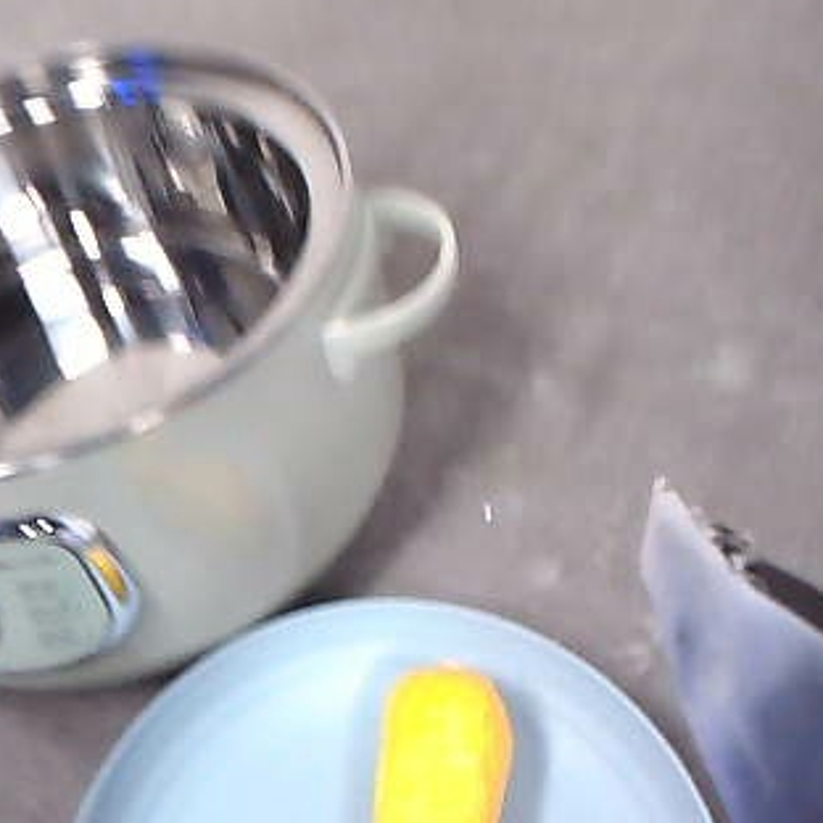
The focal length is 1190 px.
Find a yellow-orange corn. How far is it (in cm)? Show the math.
Location: (447, 745)
Opposite edges: (376, 803), (499, 817)
Size in the image = sqrt((499 - 376)^2 + (817 - 803)^2) = 124 px
Real size ≈ 3.7 cm
Distance = focal length * real size / size in the image = 1190 * 3.7 / 124 = 35.5 cm
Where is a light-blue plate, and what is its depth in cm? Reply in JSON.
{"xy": [254, 750], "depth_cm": 40.6}
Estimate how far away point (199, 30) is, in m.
0.79
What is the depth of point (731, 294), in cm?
51.7
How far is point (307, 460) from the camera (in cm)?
39.6
